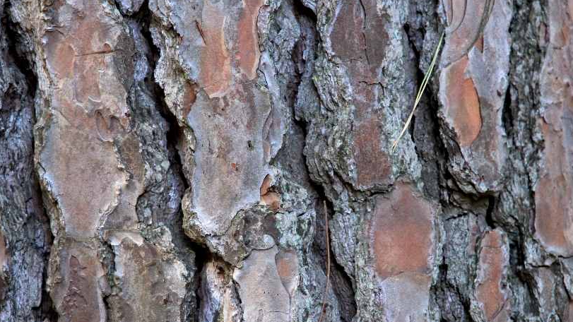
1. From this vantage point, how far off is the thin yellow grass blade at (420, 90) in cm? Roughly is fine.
roughly 47 centimetres
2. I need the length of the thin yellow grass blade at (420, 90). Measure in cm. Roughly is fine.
roughly 8 centimetres
